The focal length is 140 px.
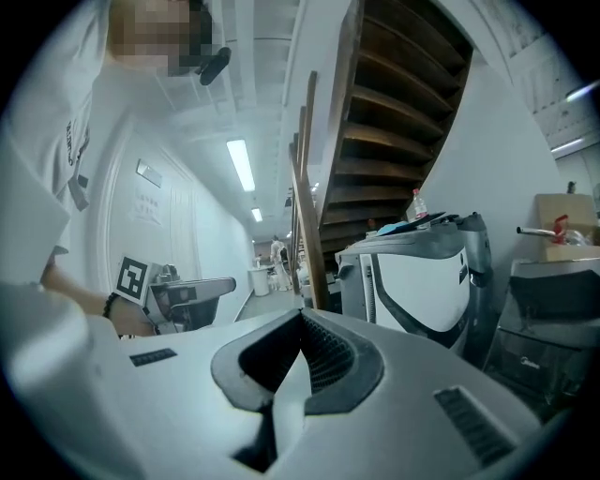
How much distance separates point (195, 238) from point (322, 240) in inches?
55.43

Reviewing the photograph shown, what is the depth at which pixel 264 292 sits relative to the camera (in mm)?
3530

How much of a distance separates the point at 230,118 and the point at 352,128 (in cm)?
110.0

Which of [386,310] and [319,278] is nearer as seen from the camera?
[386,310]

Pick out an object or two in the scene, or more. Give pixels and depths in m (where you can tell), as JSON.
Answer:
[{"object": "dark wooden staircase", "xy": [395, 112]}, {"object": "bottle", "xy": [418, 204], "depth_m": 0.648}]

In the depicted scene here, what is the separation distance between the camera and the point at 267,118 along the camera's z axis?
3.812 ft

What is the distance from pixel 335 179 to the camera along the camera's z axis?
43.38 inches

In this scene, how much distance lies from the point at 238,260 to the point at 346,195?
8.054ft

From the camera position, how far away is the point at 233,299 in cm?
219.3

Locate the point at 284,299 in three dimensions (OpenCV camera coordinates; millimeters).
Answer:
(-406, 1340, 2964)

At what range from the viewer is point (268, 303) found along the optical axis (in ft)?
9.327

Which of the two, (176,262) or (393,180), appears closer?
(176,262)

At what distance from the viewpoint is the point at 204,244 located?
153.5cm

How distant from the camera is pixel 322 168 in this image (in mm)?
1090

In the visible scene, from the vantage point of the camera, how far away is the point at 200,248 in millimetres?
1411

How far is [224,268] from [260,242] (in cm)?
205.4

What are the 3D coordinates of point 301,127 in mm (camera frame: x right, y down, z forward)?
(-14, -1055, 1137)
